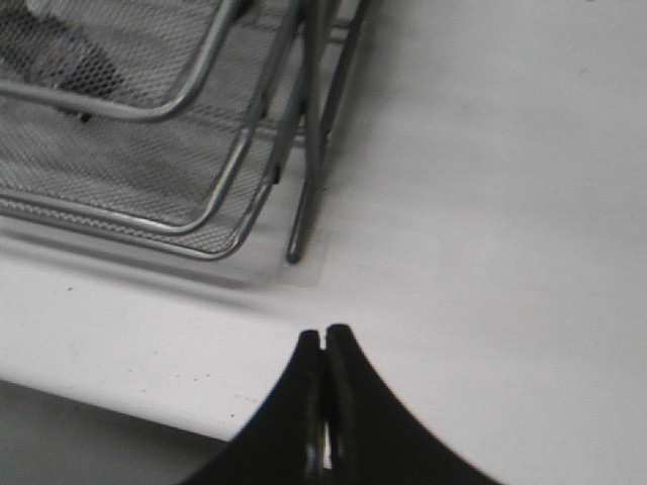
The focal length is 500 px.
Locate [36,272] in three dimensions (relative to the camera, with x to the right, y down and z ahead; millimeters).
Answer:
(-193, 28, 342)

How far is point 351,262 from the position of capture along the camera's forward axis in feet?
1.109

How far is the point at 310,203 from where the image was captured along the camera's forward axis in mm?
346

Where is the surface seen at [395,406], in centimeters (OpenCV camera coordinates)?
(1.2, 2.8, 7.9)

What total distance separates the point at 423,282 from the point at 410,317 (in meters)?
0.026

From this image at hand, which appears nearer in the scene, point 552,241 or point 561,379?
point 561,379

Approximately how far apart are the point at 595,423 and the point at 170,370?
25.6 cm

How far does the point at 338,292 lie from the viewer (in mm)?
330

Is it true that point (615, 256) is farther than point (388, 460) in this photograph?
Yes

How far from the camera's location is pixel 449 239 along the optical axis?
0.342 metres

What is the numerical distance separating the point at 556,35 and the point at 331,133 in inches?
8.04

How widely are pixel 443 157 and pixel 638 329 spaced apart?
0.549ft

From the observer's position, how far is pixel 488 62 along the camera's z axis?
40.1 cm

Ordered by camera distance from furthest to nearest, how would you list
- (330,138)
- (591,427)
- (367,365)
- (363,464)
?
(330,138) → (591,427) → (367,365) → (363,464)

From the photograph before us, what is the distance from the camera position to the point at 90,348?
321 millimetres

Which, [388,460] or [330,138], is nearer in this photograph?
[388,460]

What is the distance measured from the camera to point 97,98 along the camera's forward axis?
19.9cm

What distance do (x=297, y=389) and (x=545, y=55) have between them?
40.3 cm

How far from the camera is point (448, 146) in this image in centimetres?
37.2

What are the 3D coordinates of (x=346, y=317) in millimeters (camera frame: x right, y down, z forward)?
(17, 57, 323)

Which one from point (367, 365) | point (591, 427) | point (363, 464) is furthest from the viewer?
point (591, 427)

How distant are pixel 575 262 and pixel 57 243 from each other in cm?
35.3

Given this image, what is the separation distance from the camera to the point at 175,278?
33.7 centimetres
